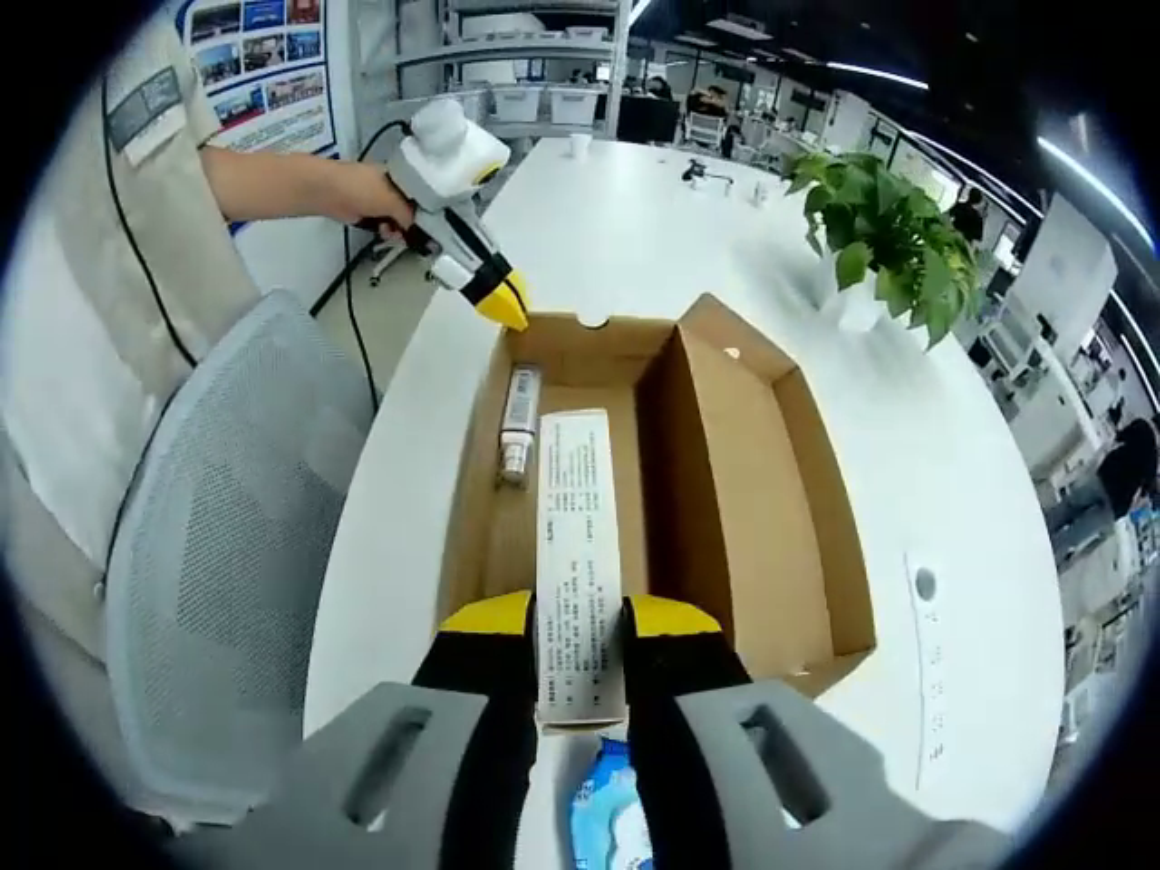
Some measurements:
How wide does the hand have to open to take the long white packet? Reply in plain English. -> Best guess: 2.5 cm.
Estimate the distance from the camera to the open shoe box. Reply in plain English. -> Somewhere near 28.3 cm.
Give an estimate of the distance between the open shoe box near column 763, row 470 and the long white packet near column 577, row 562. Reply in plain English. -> That's roughly 22.7 cm.
